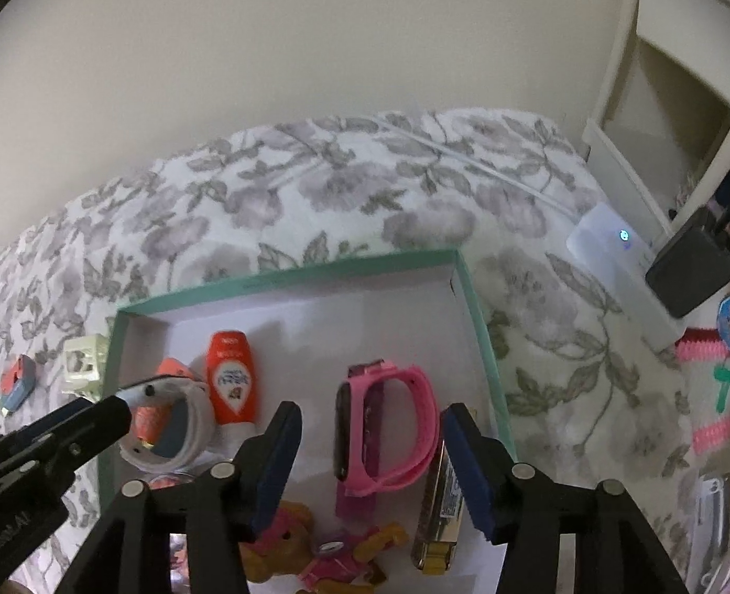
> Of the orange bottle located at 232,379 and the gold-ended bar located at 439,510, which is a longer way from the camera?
The orange bottle
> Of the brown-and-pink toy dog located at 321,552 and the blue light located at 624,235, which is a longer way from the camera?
The blue light
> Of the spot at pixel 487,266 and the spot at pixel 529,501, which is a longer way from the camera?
The spot at pixel 487,266
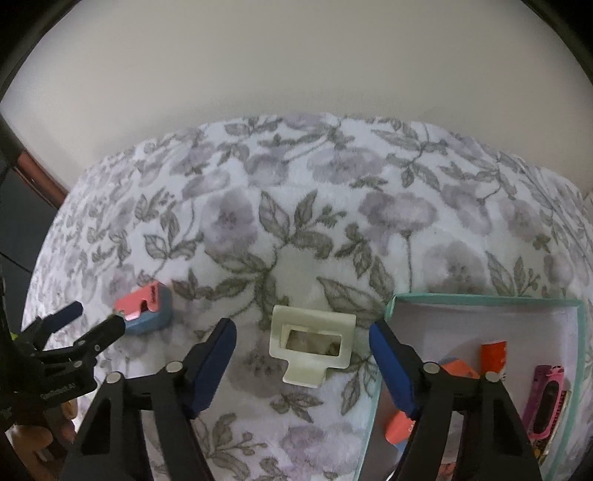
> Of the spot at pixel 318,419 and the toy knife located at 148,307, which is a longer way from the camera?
The toy knife located at 148,307
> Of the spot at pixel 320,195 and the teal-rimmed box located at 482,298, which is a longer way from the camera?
The spot at pixel 320,195
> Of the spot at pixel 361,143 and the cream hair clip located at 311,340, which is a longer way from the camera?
The spot at pixel 361,143
